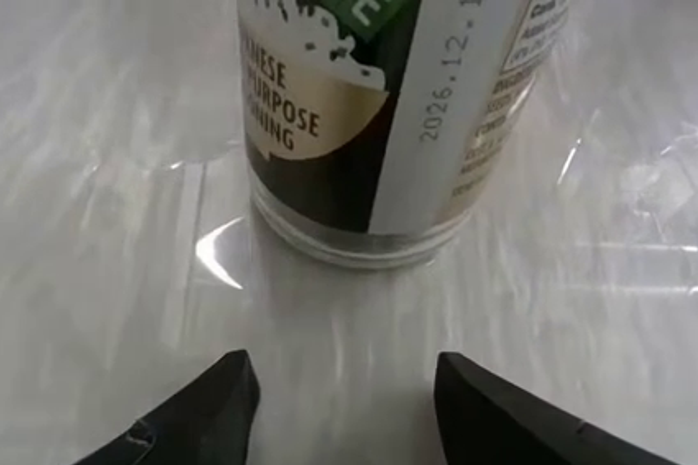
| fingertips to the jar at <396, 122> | 0.05 m |
